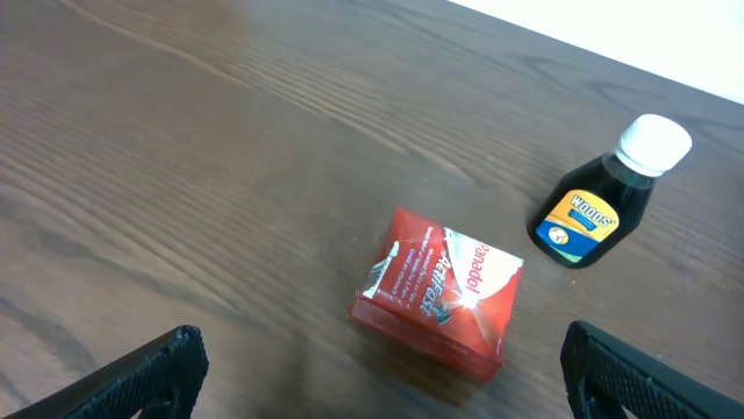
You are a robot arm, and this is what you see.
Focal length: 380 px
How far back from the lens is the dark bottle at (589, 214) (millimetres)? 234 millimetres
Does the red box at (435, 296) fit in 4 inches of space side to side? yes
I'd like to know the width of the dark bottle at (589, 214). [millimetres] 45 millimetres
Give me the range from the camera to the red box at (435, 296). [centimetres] 20.4 centimetres
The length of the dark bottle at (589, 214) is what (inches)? 4.3 inches
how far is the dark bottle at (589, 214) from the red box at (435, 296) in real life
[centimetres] 11.5 centimetres
